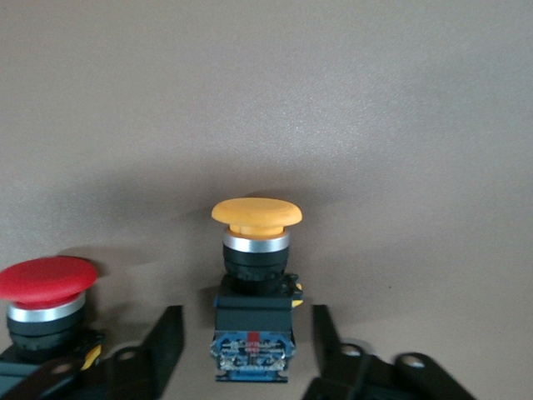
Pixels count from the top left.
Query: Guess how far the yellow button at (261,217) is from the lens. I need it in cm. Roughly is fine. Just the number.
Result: 14
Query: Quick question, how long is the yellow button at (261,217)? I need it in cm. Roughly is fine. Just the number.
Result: 4
